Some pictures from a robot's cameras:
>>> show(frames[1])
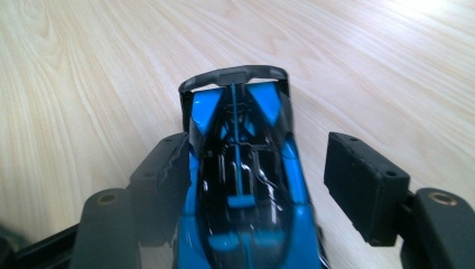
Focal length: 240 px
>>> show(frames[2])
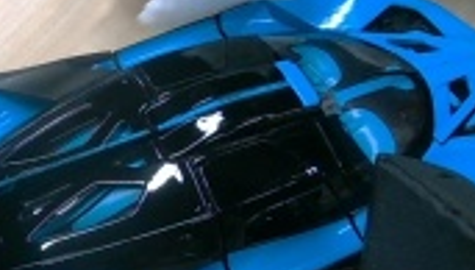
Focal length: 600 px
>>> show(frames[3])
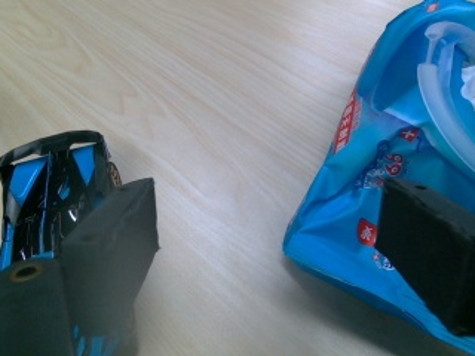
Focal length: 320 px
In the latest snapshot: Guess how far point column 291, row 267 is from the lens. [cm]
The distance between the lens and point column 291, row 267 is 18.7 cm.

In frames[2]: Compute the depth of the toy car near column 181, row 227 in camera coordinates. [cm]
The depth of the toy car near column 181, row 227 is 9.8 cm.

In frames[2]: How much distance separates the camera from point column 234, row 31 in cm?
Relative to the camera, point column 234, row 31 sits at a depth of 12.4 cm.

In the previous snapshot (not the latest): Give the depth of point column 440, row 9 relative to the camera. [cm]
The distance between the lens and point column 440, row 9 is 13.6 cm.

